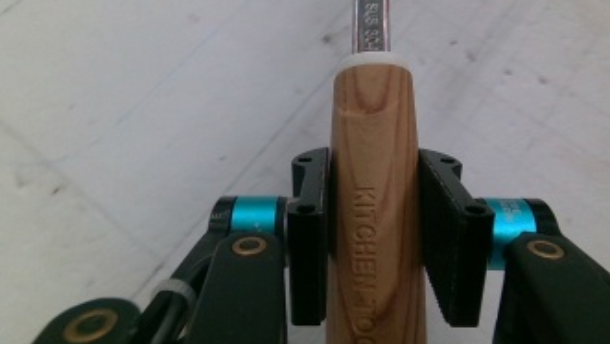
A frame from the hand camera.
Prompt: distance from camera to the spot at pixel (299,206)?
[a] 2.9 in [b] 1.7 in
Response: [a] 2.9 in

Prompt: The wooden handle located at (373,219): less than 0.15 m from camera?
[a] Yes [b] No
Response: [a] Yes

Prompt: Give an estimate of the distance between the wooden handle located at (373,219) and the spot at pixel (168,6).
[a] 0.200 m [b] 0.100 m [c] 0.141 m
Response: [c] 0.141 m

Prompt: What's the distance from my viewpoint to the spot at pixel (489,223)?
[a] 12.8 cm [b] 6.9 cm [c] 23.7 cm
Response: [b] 6.9 cm

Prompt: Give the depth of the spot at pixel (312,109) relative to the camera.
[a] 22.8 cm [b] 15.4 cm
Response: [b] 15.4 cm

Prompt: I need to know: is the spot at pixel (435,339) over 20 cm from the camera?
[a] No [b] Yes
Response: [a] No

